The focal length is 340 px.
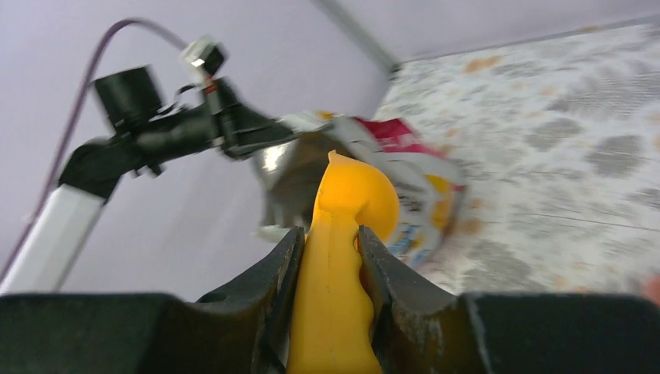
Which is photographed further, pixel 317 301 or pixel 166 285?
pixel 166 285

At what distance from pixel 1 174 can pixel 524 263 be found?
2.935ft

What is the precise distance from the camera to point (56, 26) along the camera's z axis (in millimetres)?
614

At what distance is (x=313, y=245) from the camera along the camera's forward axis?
0.408 ft

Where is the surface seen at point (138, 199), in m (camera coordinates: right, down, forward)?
(-0.430, 0.020, 0.741)

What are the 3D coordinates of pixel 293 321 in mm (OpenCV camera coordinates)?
(-10, 33, 86)

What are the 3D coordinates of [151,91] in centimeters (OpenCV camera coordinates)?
(-22.5, -12.3, 41.3)

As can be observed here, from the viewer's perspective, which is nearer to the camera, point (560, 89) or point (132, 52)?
point (560, 89)

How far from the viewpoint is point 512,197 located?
48.3 centimetres

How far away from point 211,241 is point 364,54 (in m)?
0.641

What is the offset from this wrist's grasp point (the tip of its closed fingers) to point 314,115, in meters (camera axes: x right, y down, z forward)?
(-0.023, -0.111, 0.267)

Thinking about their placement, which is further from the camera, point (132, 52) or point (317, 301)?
point (132, 52)

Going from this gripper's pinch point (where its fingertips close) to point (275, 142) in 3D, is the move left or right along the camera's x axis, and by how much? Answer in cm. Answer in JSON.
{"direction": "left", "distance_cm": 7.2}

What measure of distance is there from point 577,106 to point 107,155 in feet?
2.061

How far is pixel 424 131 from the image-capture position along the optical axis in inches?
27.52

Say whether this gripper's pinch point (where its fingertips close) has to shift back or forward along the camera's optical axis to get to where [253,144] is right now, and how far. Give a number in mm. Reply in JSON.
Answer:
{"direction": "forward", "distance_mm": 277}

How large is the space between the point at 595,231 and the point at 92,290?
3.024 feet

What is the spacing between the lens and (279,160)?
432 millimetres

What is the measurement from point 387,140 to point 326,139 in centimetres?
11.1

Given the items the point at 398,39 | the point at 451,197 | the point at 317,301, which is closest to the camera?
the point at 317,301

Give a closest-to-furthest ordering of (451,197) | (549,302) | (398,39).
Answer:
1. (549,302)
2. (451,197)
3. (398,39)

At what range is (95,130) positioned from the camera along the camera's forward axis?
673 millimetres

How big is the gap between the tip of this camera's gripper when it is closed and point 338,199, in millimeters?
26

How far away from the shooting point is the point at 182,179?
774 millimetres

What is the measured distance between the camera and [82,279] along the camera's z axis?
2.369 ft

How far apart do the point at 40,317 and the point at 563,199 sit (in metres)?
0.514

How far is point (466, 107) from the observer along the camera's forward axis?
2.104 feet
